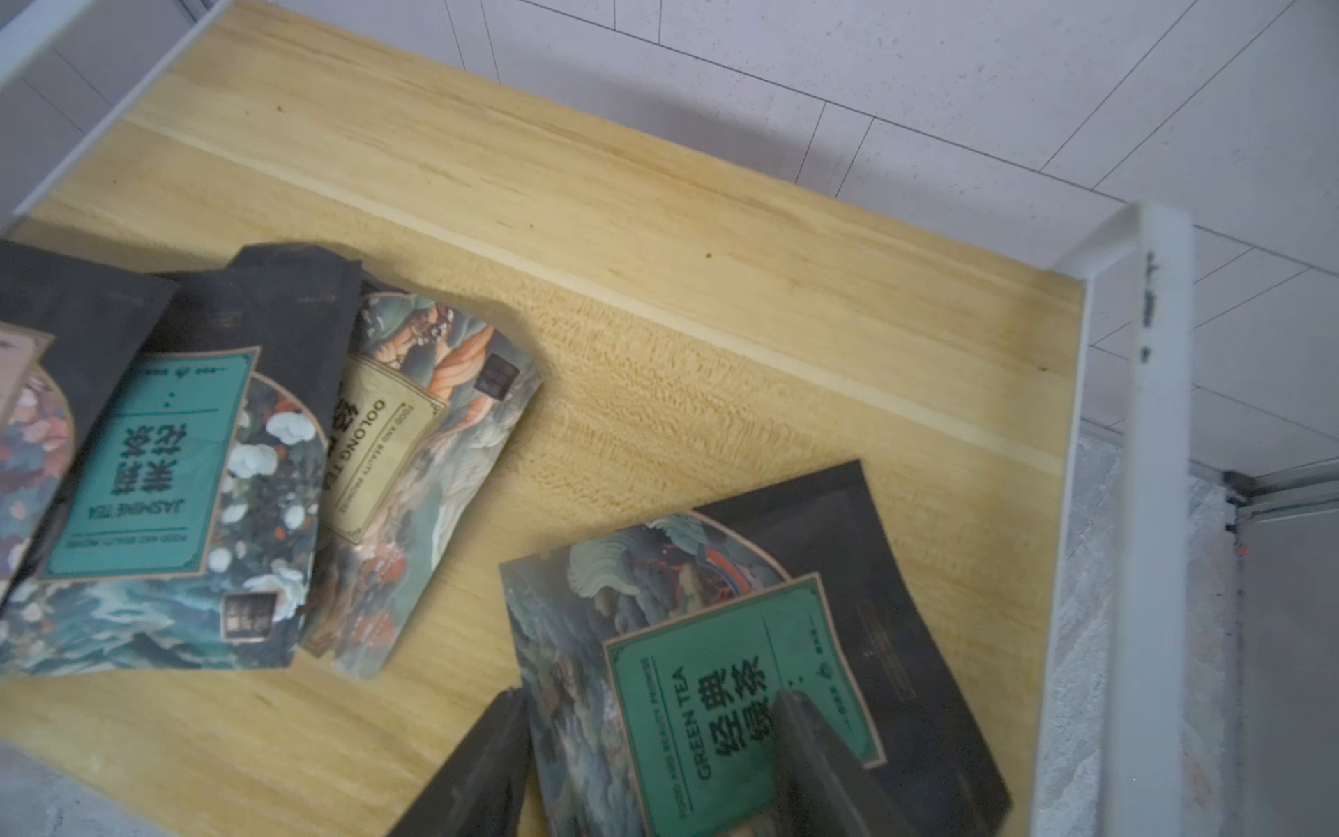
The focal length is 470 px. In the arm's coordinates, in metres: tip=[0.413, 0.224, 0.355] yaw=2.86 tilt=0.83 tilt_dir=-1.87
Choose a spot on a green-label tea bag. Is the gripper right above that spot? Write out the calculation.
Green-label tea bag: pixel (725, 652)
Where the gripper would land: (652, 712)
Gap right in the picture ≈ 0.015 m
Gap up in the picture ≈ 0.012 m
Picture right, in the arm's axes = (cos(yaw), sin(yaw)) = (cos(2.86), sin(2.86)) = (-0.961, 0.278)
Picture up, in the arm's axes = (-sin(yaw), cos(yaw)) = (-0.278, -0.961)
Move = gap right * picture right + gap up * picture up = 0.015 * (-0.961, 0.278) + 0.012 * (-0.278, -0.961) = (-0.018, -0.007) m
New position = tip + move = (0.413, 0.224) + (-0.018, -0.007) = (0.395, 0.217) m
Length of the move = sqrt((-0.018)^2 + (-0.007)^2) = 0.019 m
Lined up (within 0.02 m)? 0.019 < 0.02, so yes
